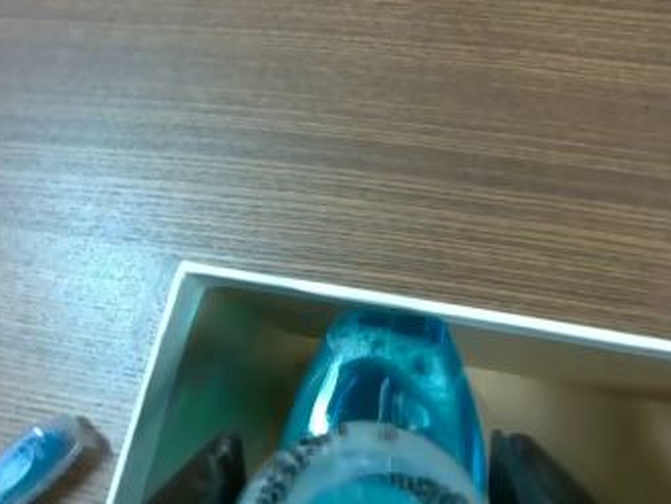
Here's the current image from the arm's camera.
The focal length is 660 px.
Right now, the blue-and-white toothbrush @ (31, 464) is 19.5 cm from the gripper tips.
